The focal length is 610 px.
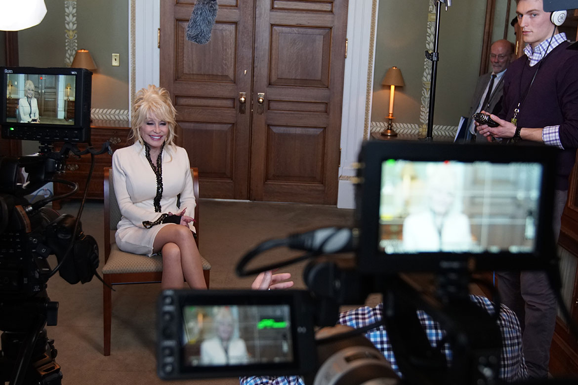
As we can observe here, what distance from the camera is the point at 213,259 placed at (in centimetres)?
393

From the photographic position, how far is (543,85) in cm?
221

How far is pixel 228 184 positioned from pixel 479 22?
8.34 ft

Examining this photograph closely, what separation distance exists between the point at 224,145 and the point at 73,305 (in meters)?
2.47

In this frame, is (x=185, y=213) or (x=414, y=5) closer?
(x=185, y=213)

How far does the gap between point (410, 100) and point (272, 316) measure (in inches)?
184

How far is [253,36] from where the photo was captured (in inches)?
204

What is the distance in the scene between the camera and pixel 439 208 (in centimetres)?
65

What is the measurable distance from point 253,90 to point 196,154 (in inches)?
29.6

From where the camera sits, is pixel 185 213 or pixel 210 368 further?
pixel 185 213

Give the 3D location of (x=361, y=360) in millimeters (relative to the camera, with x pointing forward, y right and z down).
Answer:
(702, 84, 195)

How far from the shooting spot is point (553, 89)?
2.19m

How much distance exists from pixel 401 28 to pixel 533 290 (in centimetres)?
335

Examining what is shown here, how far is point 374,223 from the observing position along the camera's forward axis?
626 mm

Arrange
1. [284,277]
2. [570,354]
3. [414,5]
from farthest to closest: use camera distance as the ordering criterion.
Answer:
[414,5] > [570,354] > [284,277]

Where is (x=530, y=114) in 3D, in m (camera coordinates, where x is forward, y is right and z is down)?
(2.27, 0.90, -0.29)

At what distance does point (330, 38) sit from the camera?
5199 mm

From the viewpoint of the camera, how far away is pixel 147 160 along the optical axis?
2834 mm

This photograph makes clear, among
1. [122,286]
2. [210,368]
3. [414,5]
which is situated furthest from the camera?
[414,5]

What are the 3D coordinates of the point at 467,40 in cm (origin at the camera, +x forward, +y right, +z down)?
(508, 150, -128)

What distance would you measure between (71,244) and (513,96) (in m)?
1.72

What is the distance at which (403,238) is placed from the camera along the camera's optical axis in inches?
25.2

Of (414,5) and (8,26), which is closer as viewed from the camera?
(8,26)
